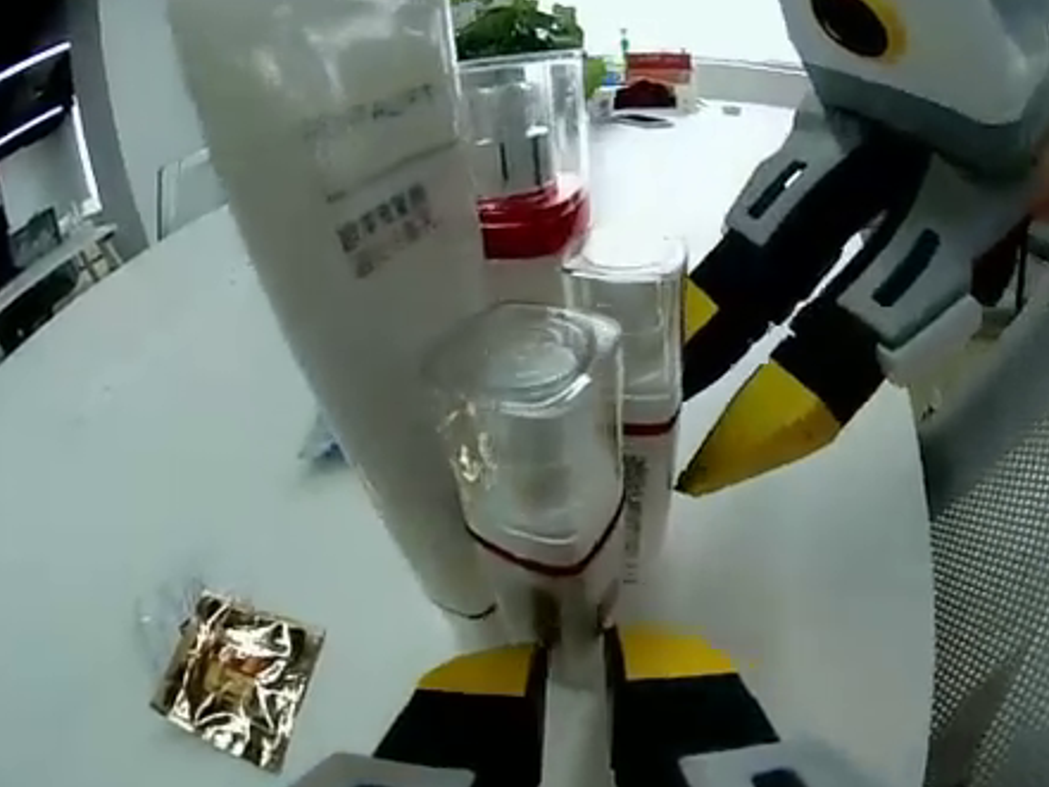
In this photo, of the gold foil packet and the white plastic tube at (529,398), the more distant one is the gold foil packet.
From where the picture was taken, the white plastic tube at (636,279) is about 10 cm away.
